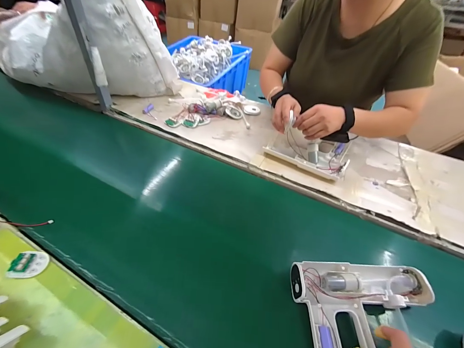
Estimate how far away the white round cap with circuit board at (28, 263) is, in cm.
39.1
